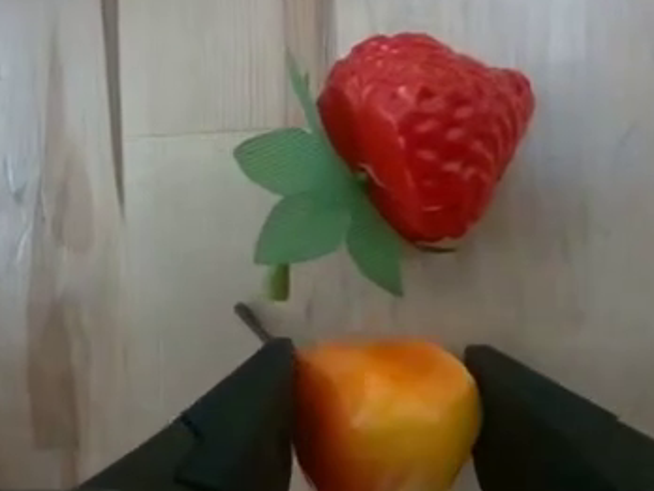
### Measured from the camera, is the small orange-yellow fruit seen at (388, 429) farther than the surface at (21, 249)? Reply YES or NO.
NO.

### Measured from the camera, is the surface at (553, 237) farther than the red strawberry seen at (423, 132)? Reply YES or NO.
YES.

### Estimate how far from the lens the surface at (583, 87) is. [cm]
That's 10.3 cm.

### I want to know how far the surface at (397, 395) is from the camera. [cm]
8.6 cm.

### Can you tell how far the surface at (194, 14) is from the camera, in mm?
The camera is 115 mm from the surface at (194, 14).

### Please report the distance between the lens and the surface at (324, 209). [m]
0.088 m, roughly.

